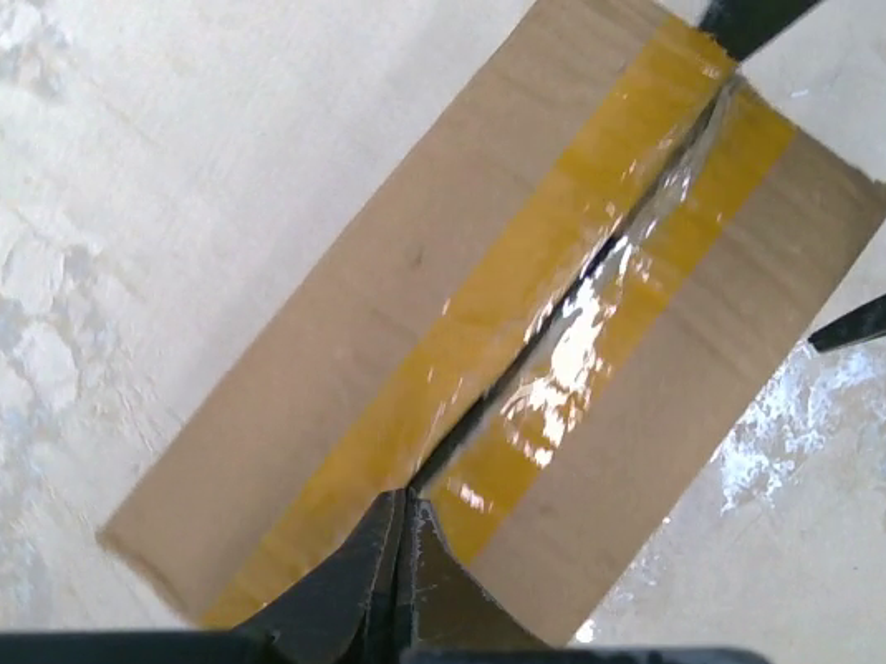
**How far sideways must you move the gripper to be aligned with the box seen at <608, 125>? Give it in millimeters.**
53 millimeters to the right

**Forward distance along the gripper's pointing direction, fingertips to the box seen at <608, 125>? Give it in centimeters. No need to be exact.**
around 9 centimeters

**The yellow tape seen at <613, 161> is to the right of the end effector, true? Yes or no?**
yes

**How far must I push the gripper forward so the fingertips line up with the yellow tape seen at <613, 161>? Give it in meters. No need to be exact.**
around 0.08 meters

